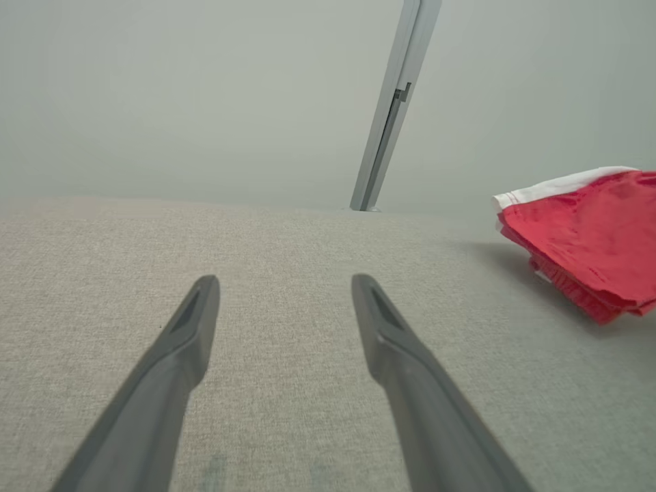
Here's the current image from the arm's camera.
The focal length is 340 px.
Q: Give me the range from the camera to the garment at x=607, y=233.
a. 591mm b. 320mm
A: b.
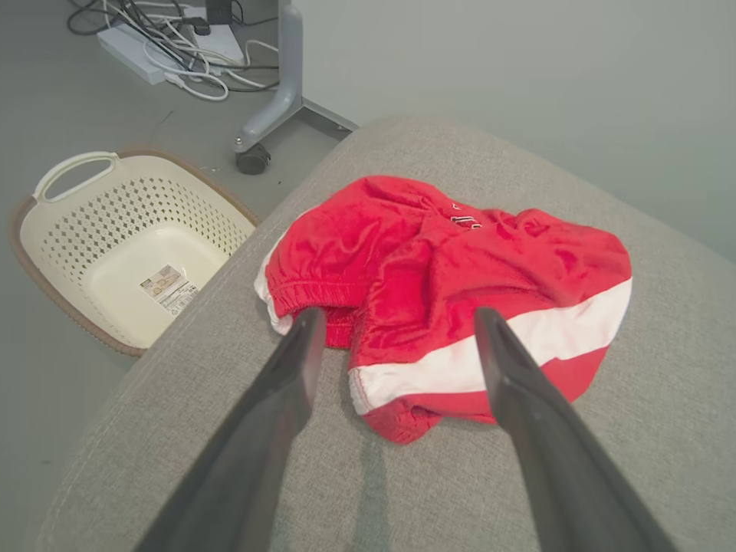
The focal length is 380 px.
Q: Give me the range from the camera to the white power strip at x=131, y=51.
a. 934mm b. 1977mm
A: a.
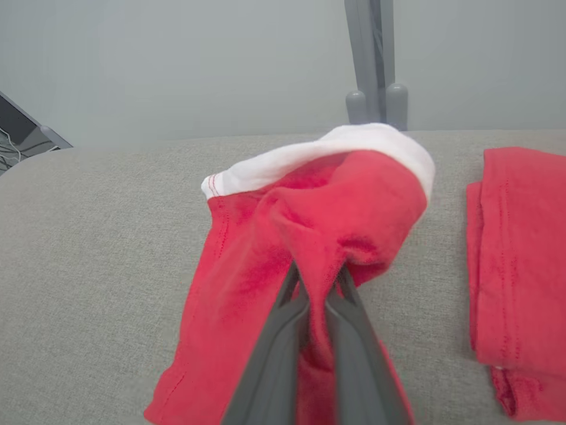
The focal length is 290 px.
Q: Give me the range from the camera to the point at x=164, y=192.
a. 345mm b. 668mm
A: a.
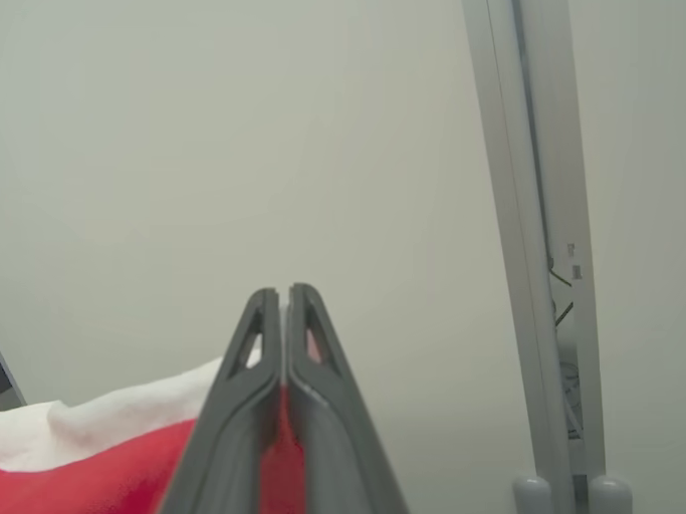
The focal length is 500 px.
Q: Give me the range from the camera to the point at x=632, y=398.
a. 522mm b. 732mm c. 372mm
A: a.
